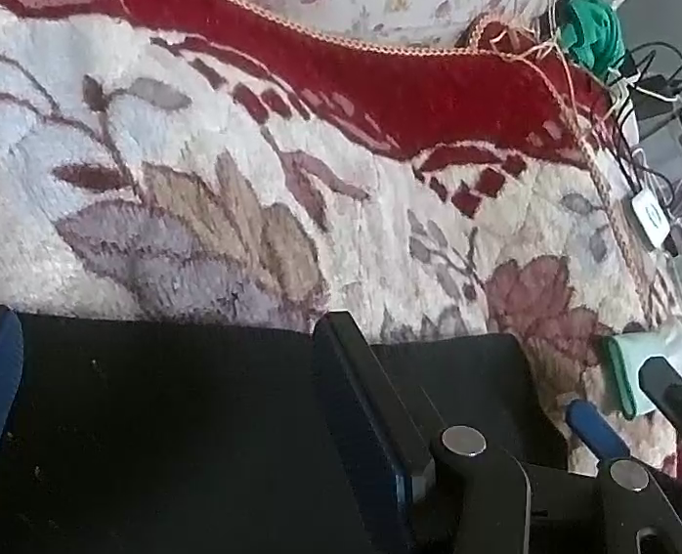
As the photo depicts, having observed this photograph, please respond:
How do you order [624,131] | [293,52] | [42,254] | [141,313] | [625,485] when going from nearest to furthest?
[625,485]
[42,254]
[141,313]
[293,52]
[624,131]

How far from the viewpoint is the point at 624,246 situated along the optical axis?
0.520 meters

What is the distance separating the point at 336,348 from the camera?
110mm

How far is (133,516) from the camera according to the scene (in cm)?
14.7

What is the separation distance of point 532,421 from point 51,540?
30.8 cm

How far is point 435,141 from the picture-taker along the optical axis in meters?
0.535

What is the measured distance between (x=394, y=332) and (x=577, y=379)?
229 millimetres

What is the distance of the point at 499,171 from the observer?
1.736 ft

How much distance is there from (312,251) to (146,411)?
14.0 cm

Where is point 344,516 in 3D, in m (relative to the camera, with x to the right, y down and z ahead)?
(0.006, 0.086, 0.207)

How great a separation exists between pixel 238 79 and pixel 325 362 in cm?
25.4

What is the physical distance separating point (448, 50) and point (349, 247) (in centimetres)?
33.6

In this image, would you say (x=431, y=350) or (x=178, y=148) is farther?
(x=431, y=350)

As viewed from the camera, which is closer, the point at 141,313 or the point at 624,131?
the point at 141,313

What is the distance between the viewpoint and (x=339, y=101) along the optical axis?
45.5 centimetres

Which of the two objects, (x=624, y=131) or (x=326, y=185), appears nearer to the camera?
(x=326, y=185)

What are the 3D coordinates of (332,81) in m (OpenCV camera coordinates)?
(-0.003, -0.156, 0.471)

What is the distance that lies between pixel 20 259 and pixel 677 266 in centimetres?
68.6

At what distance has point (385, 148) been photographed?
0.463m

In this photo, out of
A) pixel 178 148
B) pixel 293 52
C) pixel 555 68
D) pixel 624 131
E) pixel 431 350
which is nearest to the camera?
pixel 178 148

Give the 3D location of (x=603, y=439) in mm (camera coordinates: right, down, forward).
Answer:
(165, 101, 335)

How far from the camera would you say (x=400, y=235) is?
15.06 inches

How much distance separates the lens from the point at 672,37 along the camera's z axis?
78.9 centimetres
